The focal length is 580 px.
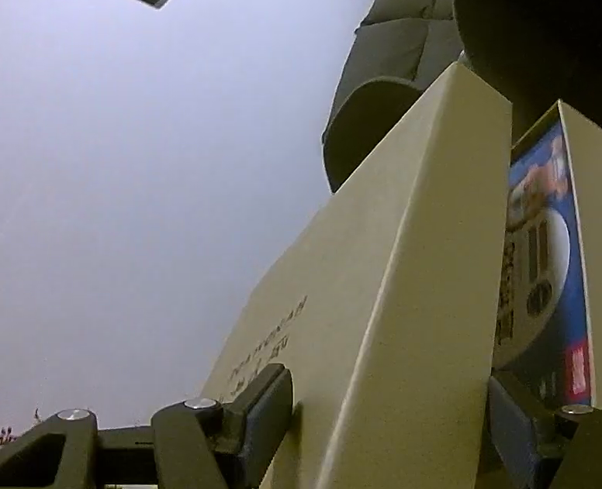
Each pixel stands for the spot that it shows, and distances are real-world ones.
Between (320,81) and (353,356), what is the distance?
1702 mm

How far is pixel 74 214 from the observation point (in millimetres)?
1197

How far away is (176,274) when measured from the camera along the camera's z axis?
1232 mm

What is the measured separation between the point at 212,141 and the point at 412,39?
73.7 centimetres

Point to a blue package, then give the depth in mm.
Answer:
[547, 268], 244 mm

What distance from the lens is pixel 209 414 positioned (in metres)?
0.104

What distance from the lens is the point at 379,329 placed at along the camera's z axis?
0.425ft

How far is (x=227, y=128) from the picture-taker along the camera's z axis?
1.497 m

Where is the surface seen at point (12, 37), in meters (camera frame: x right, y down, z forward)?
(-0.792, -0.541, 1.346)

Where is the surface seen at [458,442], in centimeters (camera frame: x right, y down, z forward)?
(3.5, 4.5, 12.3)

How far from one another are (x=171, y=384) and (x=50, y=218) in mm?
437

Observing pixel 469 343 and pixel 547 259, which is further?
pixel 547 259

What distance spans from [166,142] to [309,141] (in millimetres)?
415

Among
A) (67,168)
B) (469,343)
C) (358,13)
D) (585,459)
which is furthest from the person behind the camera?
(358,13)

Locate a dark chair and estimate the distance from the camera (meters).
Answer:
(570, 20), 0.787 meters

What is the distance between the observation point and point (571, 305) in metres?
0.215

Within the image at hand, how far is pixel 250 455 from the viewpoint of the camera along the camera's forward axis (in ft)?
0.330

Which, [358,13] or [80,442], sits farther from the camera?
[358,13]

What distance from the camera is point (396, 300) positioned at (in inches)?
5.32
